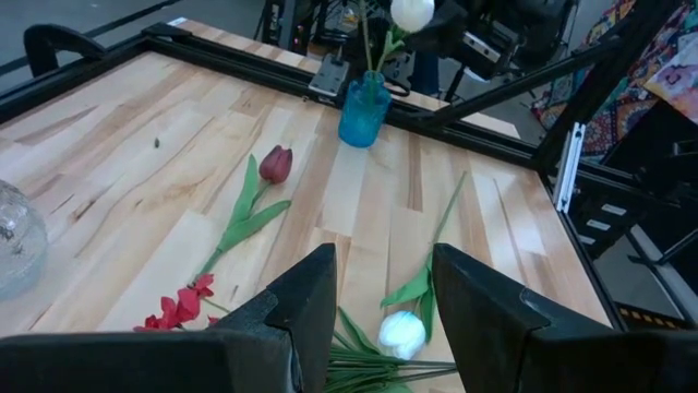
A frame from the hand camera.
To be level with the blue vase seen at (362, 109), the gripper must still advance 43.3 cm.
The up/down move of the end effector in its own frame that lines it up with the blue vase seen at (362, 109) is 0.3 cm up.
